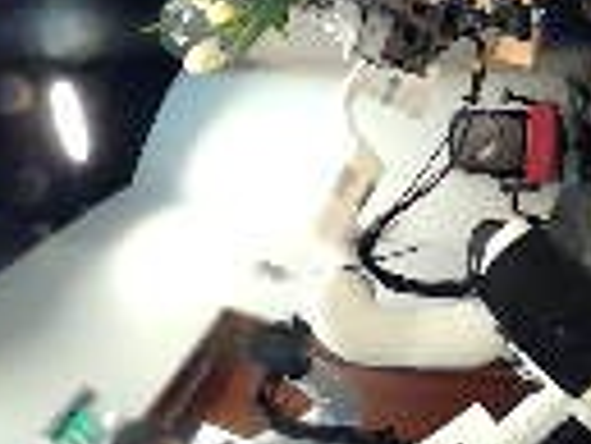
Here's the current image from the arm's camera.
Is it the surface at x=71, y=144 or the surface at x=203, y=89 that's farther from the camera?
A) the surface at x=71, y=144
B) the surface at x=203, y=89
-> B
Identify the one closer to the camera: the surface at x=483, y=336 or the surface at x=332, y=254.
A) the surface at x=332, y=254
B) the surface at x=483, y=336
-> B
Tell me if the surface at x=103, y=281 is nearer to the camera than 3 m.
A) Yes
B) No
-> A
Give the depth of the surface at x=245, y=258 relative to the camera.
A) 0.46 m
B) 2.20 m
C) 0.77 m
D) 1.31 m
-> B
